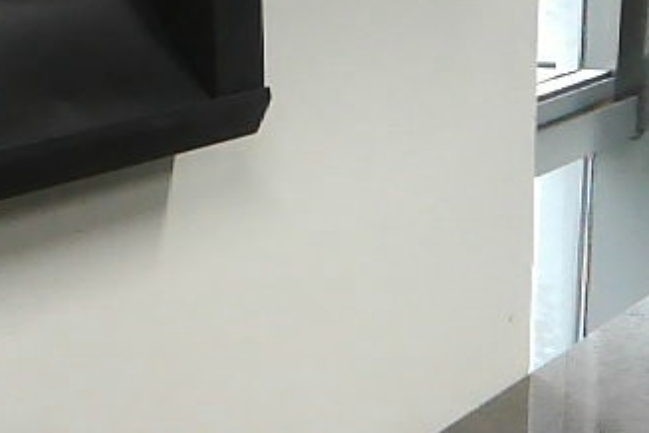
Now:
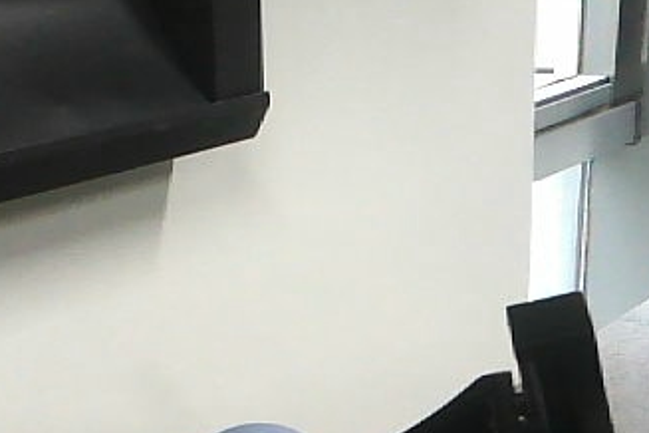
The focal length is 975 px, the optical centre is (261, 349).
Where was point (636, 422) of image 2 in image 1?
[638, 416]
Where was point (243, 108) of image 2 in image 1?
[243, 104]
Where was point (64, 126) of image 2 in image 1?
[63, 123]
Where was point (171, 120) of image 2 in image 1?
[171, 117]
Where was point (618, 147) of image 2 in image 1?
[619, 142]
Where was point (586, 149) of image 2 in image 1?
[588, 144]
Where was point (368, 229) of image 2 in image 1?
[369, 226]
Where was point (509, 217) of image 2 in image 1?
[511, 213]
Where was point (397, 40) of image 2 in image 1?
[399, 36]
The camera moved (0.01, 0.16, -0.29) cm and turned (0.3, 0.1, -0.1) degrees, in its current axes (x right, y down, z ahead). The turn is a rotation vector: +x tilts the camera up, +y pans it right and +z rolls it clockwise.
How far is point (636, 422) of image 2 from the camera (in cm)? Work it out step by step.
Same point in image 1: (638, 416)
Lens distortion: small
With the camera's turn undone = (638, 416) rotated by (-0.3, -0.1, 0.1) degrees = (636, 422)
Shift in x = 636 − 636 = 0 px, too small to triangulate
Estimated depth ≈ 81.2 cm
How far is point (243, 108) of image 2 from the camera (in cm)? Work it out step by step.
Same point in image 1: (243, 104)
Lens distortion: small
With the camera's turn undone = (243, 104) rotated by (-0.3, -0.1, 0.1) degrees = (242, 109)
Shift in x = 242 − 243 = -1 px, too small to triangulate
Estimated depth ≈ 48.3 cm
